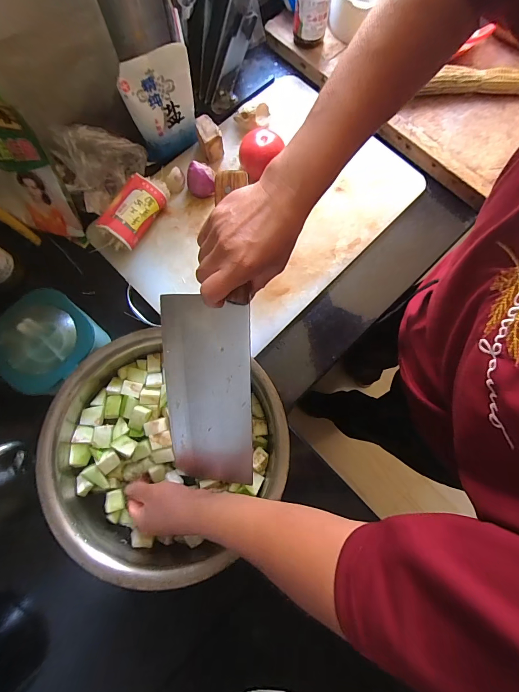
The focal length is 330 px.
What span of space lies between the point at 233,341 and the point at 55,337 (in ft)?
0.89

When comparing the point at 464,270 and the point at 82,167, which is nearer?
the point at 464,270

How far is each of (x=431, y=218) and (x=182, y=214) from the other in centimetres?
43.4

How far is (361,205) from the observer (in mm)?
555

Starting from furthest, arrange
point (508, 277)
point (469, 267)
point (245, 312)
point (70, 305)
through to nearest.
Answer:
1. point (70, 305)
2. point (245, 312)
3. point (469, 267)
4. point (508, 277)

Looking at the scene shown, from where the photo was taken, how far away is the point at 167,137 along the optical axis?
552mm

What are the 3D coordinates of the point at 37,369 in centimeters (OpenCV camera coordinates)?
(-29.9, 3.2, 44.4)

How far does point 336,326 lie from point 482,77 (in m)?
0.51

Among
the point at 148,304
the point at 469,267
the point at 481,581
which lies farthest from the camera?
the point at 148,304

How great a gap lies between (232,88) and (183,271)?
388mm

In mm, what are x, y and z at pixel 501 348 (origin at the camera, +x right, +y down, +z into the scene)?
(150, 2, 205)

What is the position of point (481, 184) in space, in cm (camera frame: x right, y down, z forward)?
(37.3, -27.2, 55.5)

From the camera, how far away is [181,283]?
0.53 meters

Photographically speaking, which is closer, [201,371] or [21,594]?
[201,371]

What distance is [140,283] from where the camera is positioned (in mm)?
516

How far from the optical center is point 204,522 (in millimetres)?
327

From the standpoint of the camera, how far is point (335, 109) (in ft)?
0.85

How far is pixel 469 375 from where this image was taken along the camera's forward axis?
0.24m

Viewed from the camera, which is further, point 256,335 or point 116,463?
point 256,335

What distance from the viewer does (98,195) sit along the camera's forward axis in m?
0.51

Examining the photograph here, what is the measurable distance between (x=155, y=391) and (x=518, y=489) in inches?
14.63

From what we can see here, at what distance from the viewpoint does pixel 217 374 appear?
0.37 m

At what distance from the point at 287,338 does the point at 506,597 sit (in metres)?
0.40
